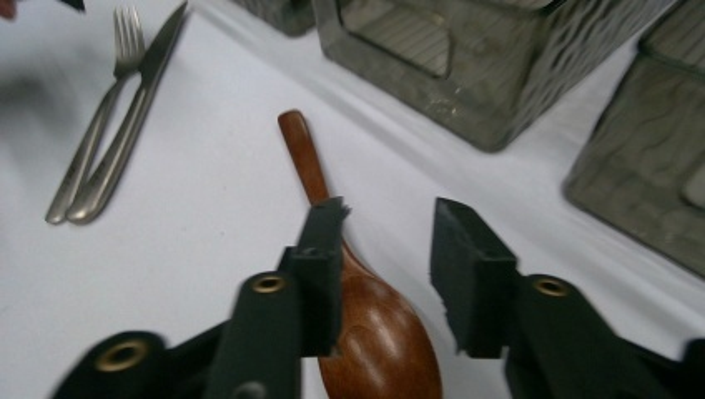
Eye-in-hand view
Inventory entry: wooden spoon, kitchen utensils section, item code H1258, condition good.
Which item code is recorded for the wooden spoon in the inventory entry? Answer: The recorded item code for the wooden spoon is H1258.
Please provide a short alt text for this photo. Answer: A wooden spoon, a fork and a knife lie on a flat surface near several baskets.
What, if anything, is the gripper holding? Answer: Nothing appears to be held.
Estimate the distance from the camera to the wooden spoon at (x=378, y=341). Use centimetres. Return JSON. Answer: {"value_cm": 12.5}
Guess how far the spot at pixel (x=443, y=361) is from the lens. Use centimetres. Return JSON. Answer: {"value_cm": 13.6}
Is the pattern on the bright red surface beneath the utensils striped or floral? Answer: The surface beneath the utensils is not bright red but plain white, with neither a striped nor a floral pattern.
